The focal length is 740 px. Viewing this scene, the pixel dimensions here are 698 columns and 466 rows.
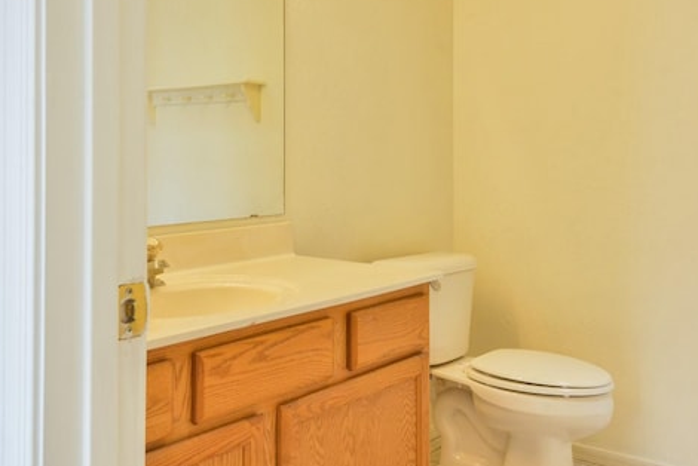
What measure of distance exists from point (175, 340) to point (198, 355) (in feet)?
0.28

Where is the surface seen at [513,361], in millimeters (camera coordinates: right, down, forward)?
(531, 415, 2379)

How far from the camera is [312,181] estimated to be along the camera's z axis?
7.74 ft

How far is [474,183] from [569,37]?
0.67 metres

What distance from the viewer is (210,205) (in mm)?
2055

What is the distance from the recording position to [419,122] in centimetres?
279

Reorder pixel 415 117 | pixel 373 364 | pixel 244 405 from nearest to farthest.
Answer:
pixel 244 405 → pixel 373 364 → pixel 415 117

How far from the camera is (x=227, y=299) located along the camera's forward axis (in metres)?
1.87

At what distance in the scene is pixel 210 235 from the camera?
2045mm

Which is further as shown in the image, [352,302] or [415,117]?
[415,117]

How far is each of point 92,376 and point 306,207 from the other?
1.59 m

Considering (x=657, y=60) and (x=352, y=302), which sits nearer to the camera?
(x=352, y=302)

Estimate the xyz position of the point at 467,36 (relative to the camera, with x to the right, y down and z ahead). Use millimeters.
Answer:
(478, -797, 2931)

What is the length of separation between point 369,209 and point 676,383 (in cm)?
122

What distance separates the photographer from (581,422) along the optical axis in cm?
219

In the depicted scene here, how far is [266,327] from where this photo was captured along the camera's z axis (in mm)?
1568

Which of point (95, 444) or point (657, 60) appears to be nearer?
point (95, 444)

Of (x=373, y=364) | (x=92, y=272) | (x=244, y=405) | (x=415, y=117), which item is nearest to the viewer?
(x=92, y=272)

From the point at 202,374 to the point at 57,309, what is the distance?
27.7 inches

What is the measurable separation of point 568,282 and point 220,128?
1.44m

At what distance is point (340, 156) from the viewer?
8.05 ft

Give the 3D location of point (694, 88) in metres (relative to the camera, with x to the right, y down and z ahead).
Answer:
(1.16, -0.49, 2.41)

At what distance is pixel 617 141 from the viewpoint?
8.49 ft
